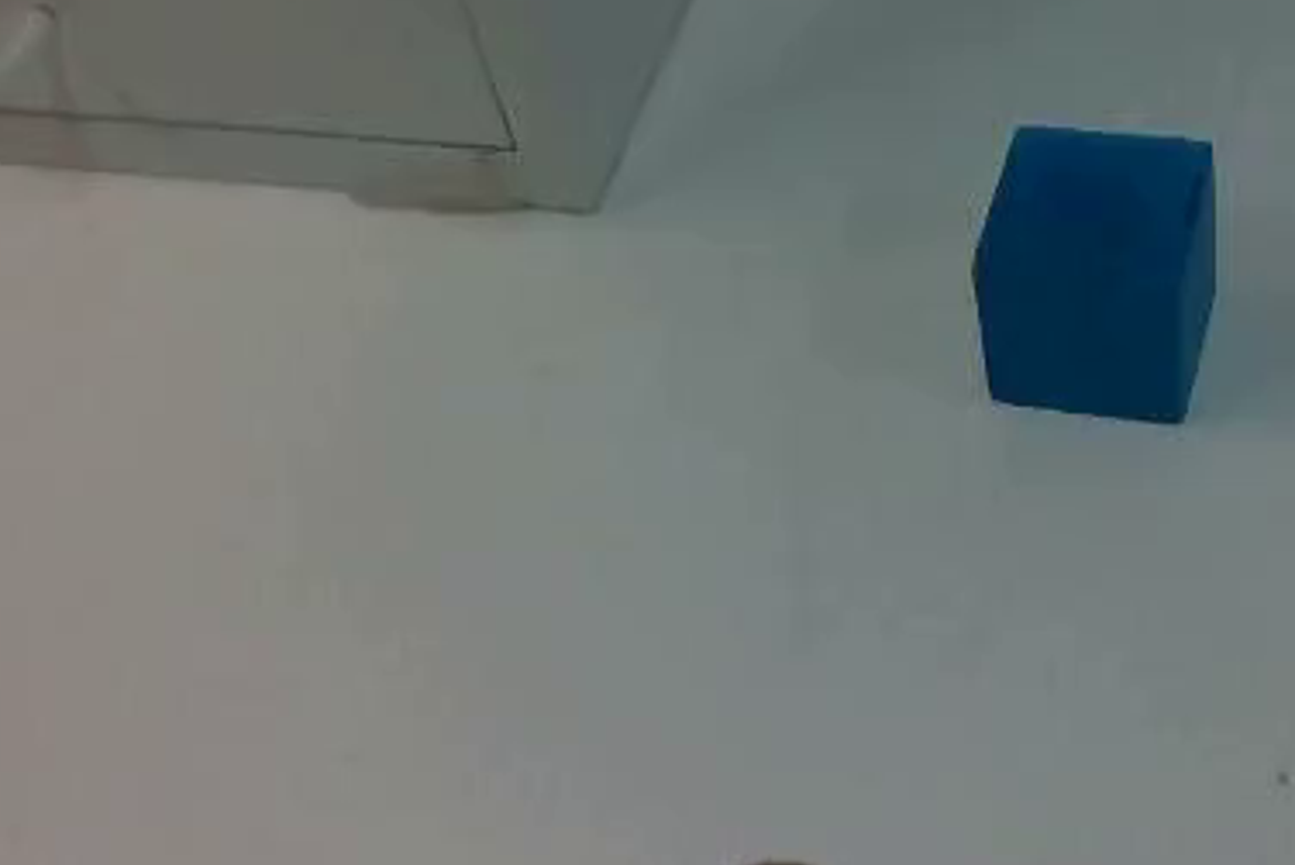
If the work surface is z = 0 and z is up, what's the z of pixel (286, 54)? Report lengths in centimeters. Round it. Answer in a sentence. Its height is 5 cm.
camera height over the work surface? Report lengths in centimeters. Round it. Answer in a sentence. The camera is at 40 cm.
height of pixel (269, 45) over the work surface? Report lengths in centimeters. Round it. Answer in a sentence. It's 6 cm up.
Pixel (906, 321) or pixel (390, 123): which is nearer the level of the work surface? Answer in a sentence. It's pixel (906, 321).
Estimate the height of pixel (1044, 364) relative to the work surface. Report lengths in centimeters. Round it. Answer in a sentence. It's 2 cm up.
